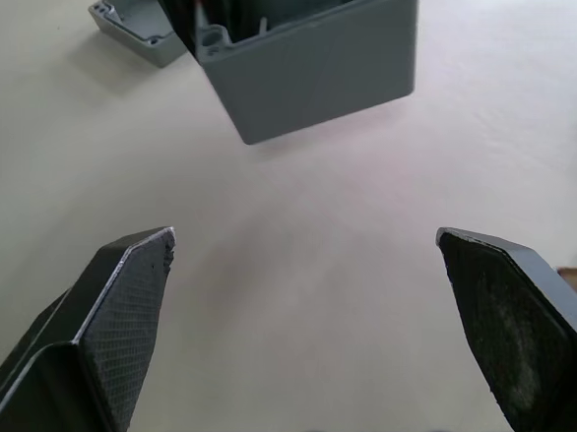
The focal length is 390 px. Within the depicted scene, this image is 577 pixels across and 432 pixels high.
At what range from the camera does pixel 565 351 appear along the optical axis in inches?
2.32

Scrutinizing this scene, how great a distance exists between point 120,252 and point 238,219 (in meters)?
0.086

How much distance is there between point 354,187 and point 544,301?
0.103 meters

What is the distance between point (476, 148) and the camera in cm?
16.2

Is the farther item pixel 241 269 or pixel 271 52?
pixel 241 269

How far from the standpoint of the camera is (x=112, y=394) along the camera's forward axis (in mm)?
65

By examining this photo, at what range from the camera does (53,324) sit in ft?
0.198

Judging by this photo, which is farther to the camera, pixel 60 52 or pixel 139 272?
pixel 60 52

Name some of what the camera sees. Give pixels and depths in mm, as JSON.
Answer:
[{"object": "box", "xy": [311, 55], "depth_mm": 101}]

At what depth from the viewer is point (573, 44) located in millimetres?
182

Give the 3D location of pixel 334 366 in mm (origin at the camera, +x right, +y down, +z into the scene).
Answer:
(15, 49, 124)

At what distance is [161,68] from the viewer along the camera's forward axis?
0.761ft

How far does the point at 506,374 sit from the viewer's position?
7.3 cm

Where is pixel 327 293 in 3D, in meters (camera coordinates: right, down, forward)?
(0.014, 0.028, 0.138)

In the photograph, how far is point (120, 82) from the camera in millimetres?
231

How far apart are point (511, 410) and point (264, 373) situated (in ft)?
0.245

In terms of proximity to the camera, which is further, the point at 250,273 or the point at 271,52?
the point at 250,273

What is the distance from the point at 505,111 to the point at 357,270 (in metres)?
0.100
